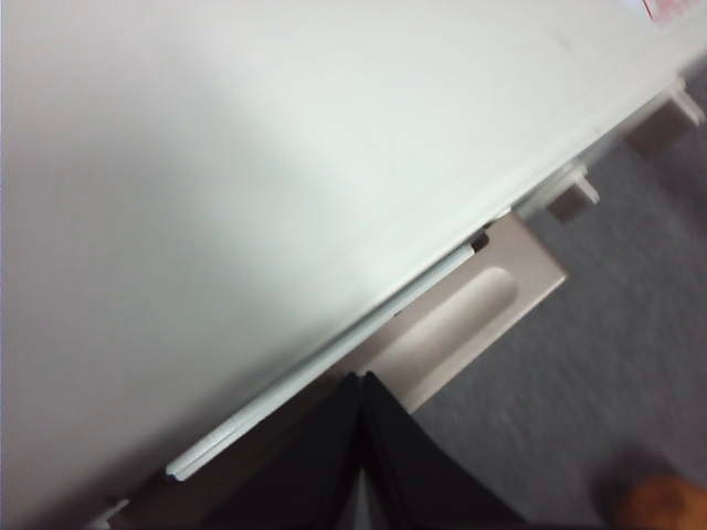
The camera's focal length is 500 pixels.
Right now, the handle bar seen at (x=464, y=320) is 32 millimeters from the gripper tips.
Right now, the oven seen at (x=276, y=166) is 59 millimeters from the gripper tips.
